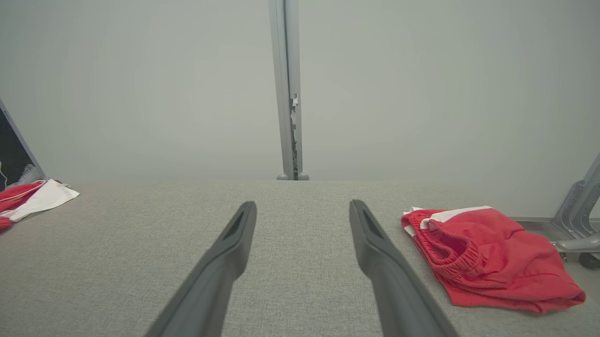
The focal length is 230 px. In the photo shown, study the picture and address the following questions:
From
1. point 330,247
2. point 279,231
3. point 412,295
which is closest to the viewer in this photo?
point 412,295

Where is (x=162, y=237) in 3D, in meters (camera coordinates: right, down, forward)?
(-0.199, 0.074, 0.337)

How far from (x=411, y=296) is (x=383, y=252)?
0.017 meters

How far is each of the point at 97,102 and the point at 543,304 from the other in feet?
3.657

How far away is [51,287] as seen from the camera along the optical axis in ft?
0.878

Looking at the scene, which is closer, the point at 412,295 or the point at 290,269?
the point at 412,295

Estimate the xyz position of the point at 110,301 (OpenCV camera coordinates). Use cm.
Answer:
(-21.0, 12.8, 25.1)

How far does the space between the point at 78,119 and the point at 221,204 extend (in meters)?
0.761

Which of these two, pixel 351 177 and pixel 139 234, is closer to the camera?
pixel 139 234

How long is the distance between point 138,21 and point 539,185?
133.5 centimetres

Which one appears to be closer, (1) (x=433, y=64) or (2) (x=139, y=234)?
(2) (x=139, y=234)

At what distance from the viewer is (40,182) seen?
0.476m

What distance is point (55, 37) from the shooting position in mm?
645

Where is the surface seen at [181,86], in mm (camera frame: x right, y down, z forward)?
(-355, -308, 696)

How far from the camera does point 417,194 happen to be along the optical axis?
438 millimetres

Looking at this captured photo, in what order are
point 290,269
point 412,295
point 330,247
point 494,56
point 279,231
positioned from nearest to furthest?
point 412,295 < point 290,269 < point 330,247 < point 279,231 < point 494,56

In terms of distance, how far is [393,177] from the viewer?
78.7cm

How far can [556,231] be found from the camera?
78.1 cm

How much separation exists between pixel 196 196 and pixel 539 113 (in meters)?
0.944

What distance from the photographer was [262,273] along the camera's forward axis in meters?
0.276

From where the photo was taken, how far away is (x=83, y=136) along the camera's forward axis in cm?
80.0

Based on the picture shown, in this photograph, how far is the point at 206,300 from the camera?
0.062 metres

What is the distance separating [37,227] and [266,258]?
413 millimetres
